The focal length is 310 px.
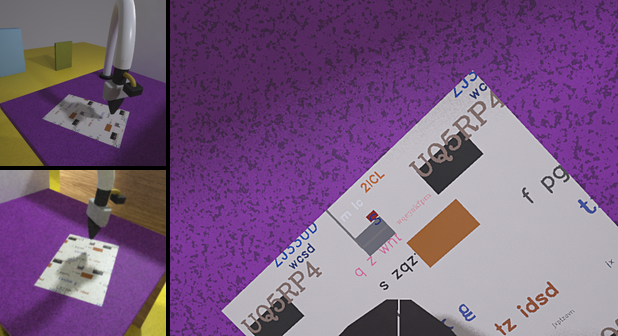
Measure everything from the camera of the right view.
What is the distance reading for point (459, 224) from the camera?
0.590 feet

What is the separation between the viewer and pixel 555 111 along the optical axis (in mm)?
169

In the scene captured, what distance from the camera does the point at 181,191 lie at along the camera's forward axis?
19.1 cm

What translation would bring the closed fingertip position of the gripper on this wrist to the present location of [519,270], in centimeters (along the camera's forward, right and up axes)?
(3.6, 7.0, 0.6)

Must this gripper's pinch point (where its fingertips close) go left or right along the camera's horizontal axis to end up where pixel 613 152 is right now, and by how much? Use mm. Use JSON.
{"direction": "right", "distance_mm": 116}

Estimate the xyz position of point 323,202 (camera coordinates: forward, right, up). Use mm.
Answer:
(185, -42, -20)

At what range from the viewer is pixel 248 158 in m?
0.185

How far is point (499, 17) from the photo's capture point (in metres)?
0.166

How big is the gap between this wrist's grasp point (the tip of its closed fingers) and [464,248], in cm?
5.6

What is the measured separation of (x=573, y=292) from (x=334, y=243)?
140mm

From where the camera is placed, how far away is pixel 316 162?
0.182 m

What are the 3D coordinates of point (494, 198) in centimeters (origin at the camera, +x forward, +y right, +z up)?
(17.7, 5.7, -1.7)

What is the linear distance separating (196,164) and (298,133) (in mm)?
66

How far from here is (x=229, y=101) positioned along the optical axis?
0.182 m

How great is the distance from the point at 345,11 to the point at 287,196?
110mm

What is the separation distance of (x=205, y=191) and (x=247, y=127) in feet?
0.157

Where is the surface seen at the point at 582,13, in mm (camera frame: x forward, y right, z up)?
(162, 98, 80)

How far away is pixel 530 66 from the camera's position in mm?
167

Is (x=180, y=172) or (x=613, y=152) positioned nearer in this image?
(x=613, y=152)

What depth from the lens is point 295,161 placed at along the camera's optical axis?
0.601 ft

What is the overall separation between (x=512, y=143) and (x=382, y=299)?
119 millimetres

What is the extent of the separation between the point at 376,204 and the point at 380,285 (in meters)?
0.050
